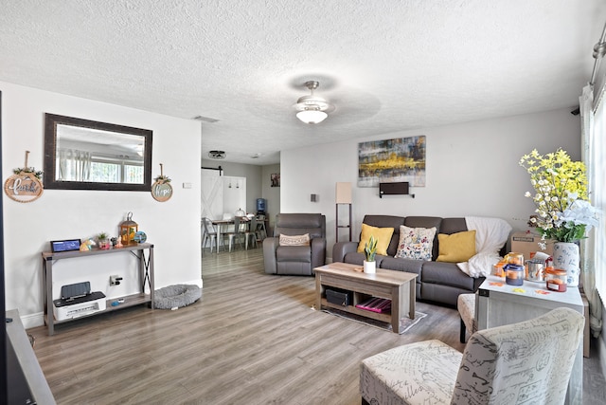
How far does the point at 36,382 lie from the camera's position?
112cm

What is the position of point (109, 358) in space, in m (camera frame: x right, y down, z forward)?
(-1.54, 1.24, 2.52)

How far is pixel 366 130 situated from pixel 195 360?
3889 millimetres

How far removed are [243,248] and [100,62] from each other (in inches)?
234

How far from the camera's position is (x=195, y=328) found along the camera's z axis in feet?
10.1

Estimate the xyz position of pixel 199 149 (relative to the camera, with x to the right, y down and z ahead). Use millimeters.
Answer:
(-1445, -739, 4430)

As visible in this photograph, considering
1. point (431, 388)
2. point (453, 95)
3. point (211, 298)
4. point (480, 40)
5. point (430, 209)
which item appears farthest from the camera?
point (430, 209)

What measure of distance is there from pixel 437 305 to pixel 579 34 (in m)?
2.88

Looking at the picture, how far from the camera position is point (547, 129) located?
3.87 metres

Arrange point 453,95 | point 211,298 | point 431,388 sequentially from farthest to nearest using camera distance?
point 211,298, point 453,95, point 431,388

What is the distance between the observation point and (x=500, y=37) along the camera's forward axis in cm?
218

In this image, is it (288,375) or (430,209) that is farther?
(430,209)

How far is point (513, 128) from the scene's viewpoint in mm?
4086

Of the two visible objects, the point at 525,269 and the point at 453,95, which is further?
the point at 453,95

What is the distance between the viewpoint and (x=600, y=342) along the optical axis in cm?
254

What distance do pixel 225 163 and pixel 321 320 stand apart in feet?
20.4

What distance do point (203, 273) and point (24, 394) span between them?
14.4 feet

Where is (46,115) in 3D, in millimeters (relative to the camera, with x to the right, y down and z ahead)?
(-2556, -869, 3172)

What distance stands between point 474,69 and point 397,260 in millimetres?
2334

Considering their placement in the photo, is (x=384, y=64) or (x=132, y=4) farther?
(x=384, y=64)

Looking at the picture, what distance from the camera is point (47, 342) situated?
2.79 metres

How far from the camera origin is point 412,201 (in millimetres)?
4957

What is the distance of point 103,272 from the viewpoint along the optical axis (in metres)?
3.57
